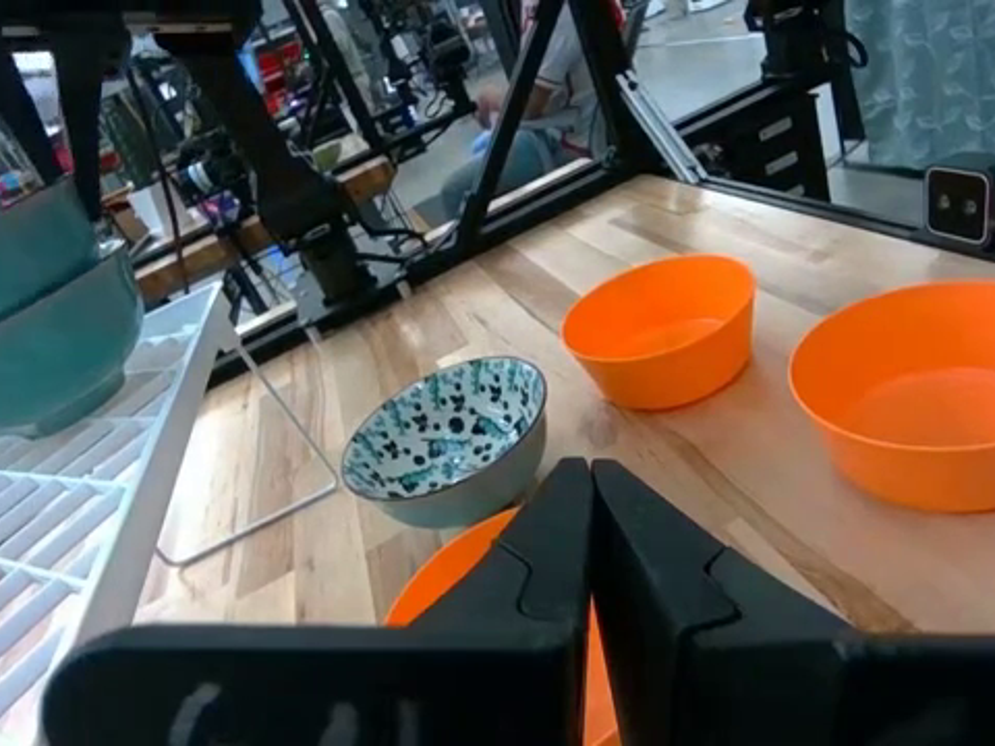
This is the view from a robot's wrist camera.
Question: Nudging the near-edge bowl near 27,374 so it sits further from the image's vertical centre line means moving it which way, right or left?
Answer: left

Question: After spinning the image half a turn, is the near-edge bowl near 27,374 on the right-hand side?
Answer: yes

